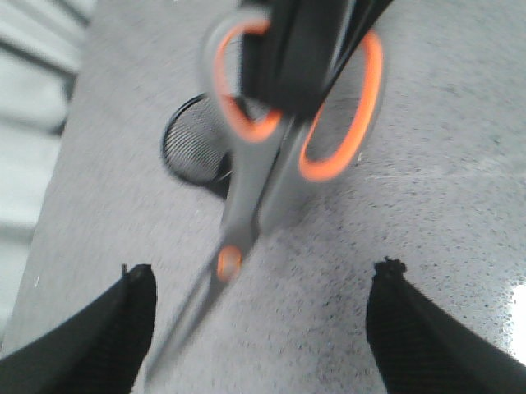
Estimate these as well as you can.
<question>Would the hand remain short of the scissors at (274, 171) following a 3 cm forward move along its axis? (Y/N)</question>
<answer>Y</answer>
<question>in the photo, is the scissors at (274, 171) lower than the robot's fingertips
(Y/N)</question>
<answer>N</answer>
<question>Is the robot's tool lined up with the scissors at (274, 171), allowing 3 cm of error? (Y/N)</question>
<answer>Y</answer>
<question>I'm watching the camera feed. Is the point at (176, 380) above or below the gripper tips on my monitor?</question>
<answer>below</answer>
